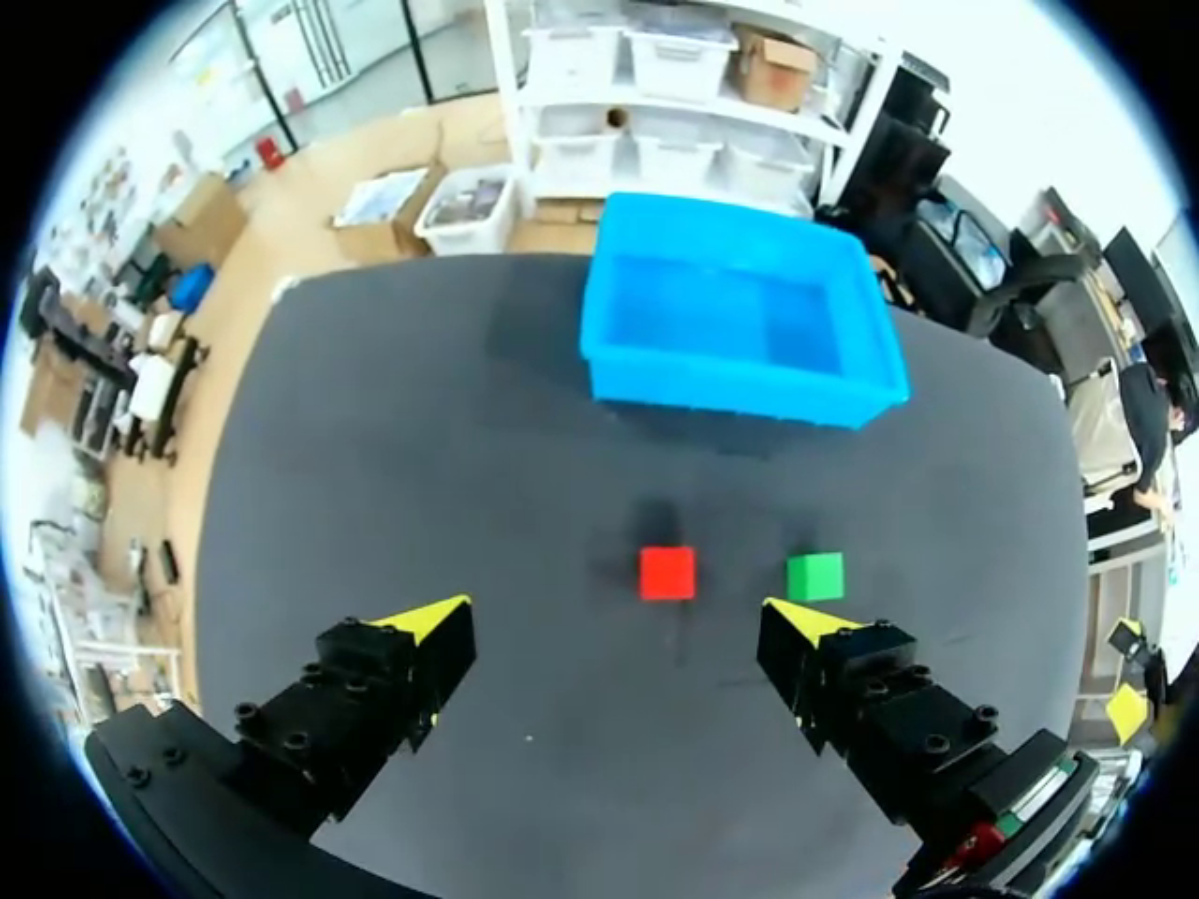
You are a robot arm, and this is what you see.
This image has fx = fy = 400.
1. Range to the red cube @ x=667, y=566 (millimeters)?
225 millimeters
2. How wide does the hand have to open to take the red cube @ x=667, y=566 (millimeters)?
31 millimeters
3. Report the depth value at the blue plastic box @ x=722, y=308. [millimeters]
316 millimeters
